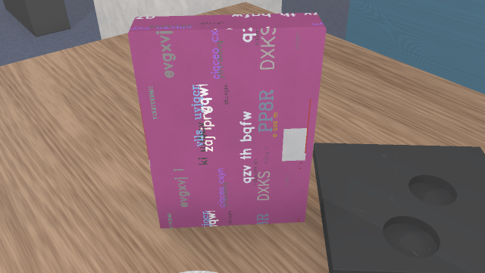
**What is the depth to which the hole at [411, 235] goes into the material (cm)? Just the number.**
0.7

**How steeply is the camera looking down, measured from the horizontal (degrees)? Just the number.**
35

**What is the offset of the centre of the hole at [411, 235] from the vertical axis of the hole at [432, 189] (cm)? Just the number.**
5.4

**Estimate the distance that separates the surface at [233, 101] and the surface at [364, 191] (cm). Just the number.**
13.2

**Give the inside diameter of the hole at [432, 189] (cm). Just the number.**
3.4

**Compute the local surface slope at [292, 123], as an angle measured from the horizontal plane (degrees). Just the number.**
90

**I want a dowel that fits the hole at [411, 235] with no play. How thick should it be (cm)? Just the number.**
3.6

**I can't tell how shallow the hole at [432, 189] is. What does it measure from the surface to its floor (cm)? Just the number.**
0.8

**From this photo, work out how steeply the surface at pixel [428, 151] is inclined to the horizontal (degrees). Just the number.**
0

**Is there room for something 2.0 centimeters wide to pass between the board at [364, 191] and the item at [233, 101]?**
no

